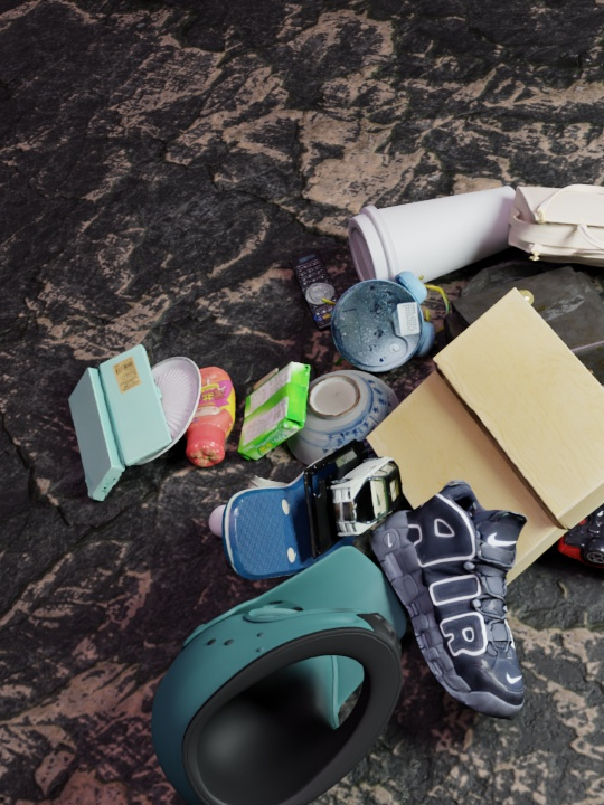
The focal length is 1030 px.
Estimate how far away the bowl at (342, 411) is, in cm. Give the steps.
Opposite edges: (286, 442), (394, 390)
True span parallel to the image plane ≈ 14.8 cm
Span in the image = √((394 − 286)² + (442 − 390)²) = 120 px
Depth = focal length × true span ÷ span in the image = 1030 × 14.8 ÷ 120 = 127.0 cm
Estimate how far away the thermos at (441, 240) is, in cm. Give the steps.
Opposite edges: (349, 249), (509, 226)
True span parallel to the image plane ≈ 21.8 cm
Span in the image = √((509 − 349)² + (249 − 226)²) = 162 px
Depth = focal length × true span ÷ span in the image = 1030 × 21.8 ÷ 162 = 138.6 cm
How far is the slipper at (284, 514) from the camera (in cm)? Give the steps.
Opposite edges: (336, 460), (235, 573)
True span parallel to the image plane ≈ 16.0 cm
Span in the image = √((336 − 235)² + (573 − 460)²) = 152 px
Depth = focal length × true span ÷ span in the image = 1030 × 16.0 ÷ 152 = 108.4 cm
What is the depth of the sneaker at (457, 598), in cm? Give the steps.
Opposite edges: (421, 504), (521, 710)
True span parallel to the image plane ≈ 22.8 cm
Span in the image = √((521 − 421)² + (710 − 504)²) = 229 px
Depth = focal length × true span ÷ span in the image = 1030 × 22.8 ÷ 229 = 102.6 cm
